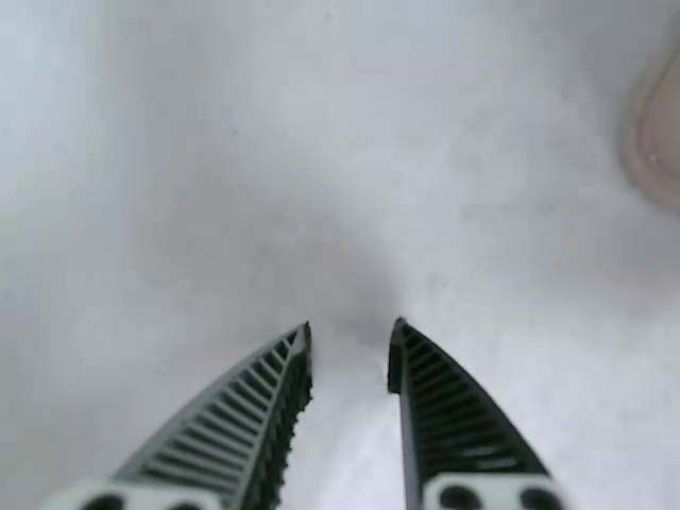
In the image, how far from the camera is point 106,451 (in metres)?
0.14

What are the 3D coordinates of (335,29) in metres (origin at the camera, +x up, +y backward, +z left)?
(0.062, -0.133, 0.001)

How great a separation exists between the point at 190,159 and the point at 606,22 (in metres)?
0.12

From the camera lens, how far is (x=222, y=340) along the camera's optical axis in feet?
0.46

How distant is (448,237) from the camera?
0.13 m

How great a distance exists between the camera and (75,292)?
0.471ft

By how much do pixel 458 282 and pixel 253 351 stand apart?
0.06 m

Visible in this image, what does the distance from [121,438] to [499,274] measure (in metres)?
0.12

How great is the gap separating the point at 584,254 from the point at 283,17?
4.11 inches

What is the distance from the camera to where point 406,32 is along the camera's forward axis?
0.429 ft

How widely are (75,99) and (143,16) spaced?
0.03 meters

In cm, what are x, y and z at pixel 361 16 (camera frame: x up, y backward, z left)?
(6.5, -13.2, -0.6)

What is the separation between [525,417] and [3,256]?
0.521 feet

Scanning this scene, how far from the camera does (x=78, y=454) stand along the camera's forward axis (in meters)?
0.15

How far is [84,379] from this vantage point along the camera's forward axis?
0.14 meters

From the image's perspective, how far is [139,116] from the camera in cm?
13.9

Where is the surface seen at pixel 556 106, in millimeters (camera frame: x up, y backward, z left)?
(39, -127, -57)

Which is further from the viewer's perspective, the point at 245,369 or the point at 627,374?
the point at 627,374

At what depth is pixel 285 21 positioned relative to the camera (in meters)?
0.13
